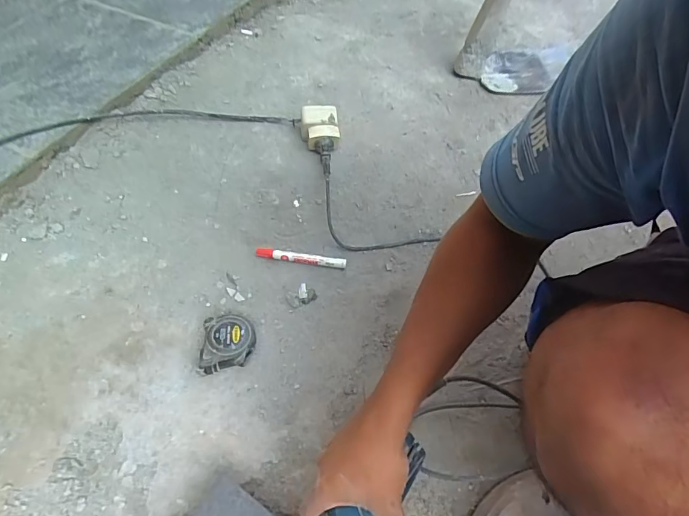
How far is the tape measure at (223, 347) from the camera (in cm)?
60.2
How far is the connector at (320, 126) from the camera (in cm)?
80.5
